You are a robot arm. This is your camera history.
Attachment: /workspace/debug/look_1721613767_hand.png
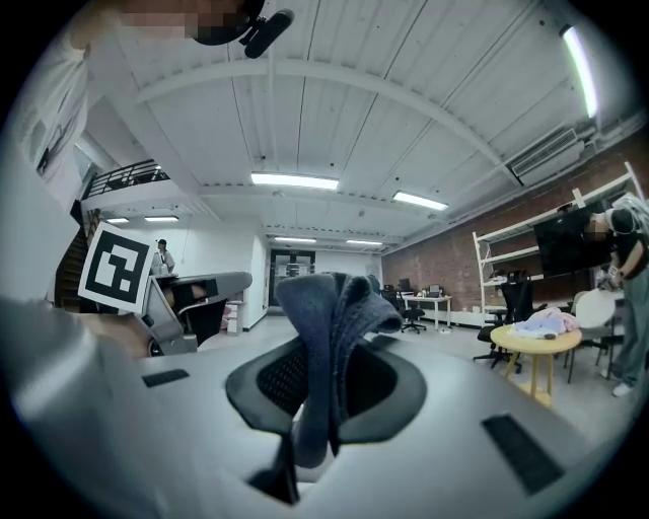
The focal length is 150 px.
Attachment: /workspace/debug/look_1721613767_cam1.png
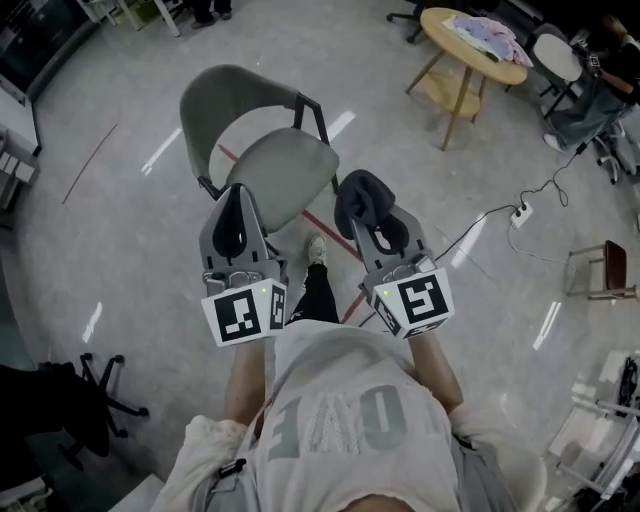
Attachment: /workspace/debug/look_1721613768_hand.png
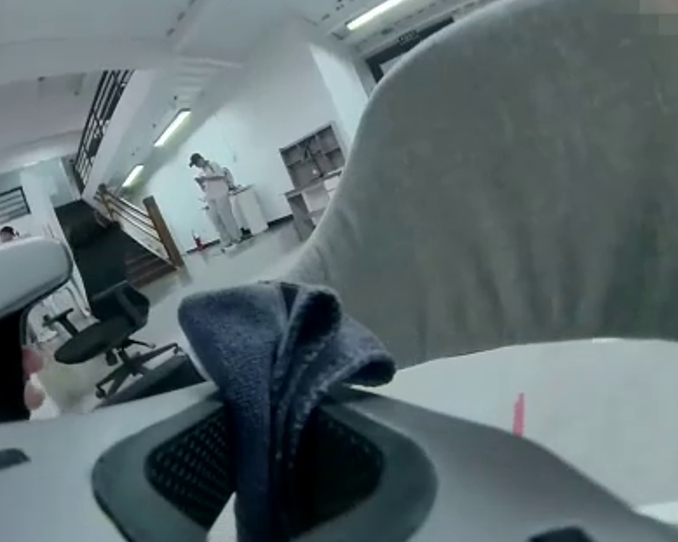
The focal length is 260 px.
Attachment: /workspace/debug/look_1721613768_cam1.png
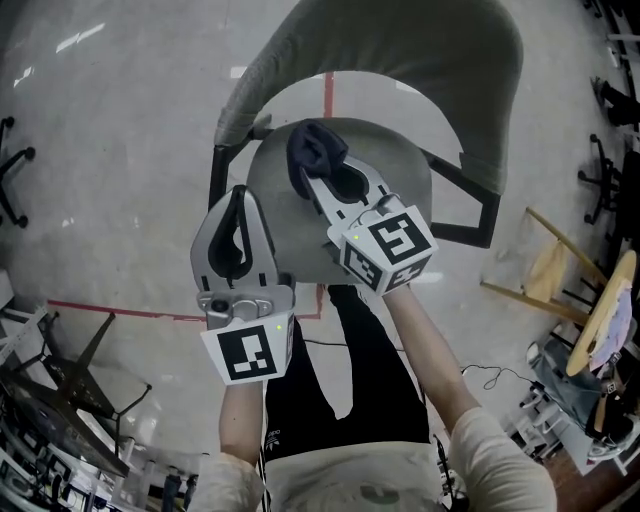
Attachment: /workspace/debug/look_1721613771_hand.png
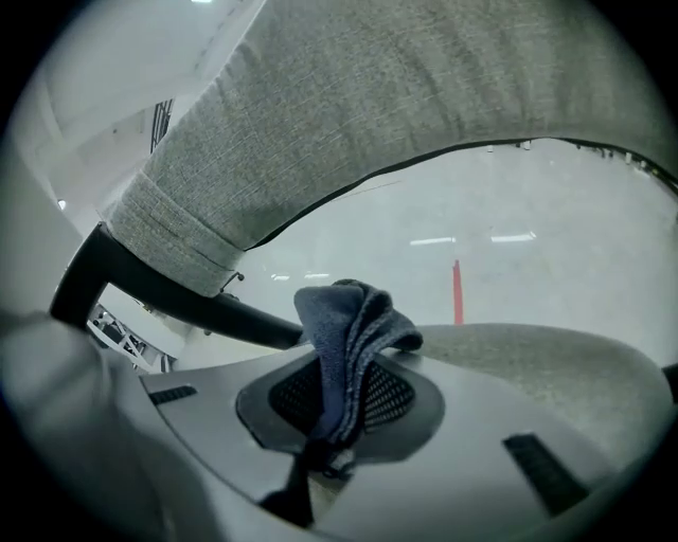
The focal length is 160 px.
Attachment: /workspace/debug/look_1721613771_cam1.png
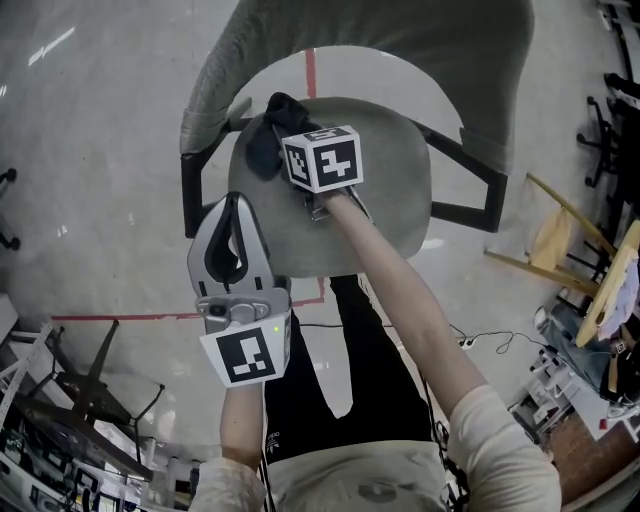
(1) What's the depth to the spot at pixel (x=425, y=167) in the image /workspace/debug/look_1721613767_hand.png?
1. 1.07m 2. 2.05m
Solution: 2.
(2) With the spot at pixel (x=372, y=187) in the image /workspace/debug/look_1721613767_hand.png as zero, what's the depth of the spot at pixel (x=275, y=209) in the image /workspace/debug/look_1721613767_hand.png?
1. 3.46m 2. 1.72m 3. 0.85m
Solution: 3.
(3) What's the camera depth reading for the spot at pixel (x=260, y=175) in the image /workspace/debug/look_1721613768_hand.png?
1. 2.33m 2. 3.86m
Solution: 2.
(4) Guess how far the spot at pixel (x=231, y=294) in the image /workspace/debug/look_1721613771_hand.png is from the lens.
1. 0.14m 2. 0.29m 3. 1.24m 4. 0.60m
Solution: 3.
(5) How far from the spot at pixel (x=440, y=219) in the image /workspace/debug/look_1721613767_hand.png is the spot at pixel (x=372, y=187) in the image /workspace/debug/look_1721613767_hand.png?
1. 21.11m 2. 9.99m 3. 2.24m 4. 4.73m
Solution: 3.
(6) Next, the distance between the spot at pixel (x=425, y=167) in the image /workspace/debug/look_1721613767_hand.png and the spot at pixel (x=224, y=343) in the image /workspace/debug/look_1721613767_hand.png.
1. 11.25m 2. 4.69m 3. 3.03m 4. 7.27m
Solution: 2.
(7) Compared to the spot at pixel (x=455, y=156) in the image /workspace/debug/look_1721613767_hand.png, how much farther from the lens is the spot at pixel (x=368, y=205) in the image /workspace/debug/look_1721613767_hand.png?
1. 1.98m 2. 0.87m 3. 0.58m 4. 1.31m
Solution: 4.
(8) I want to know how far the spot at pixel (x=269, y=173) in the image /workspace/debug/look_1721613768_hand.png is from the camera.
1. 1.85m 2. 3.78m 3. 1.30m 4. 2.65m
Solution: 2.
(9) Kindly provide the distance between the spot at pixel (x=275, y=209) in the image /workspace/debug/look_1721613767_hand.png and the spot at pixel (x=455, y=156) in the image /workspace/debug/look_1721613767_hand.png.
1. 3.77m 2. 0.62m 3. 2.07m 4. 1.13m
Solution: 1.
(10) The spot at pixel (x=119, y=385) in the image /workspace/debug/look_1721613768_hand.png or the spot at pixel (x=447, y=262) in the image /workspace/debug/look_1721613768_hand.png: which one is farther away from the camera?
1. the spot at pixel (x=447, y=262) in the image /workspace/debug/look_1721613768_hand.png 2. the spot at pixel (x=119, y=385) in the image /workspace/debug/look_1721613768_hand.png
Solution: 2.
